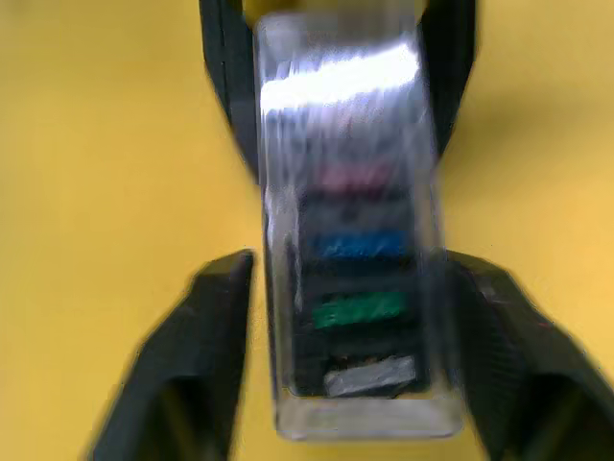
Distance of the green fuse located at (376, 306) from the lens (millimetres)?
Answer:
94 mm.
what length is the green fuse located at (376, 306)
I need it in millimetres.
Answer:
23 mm.
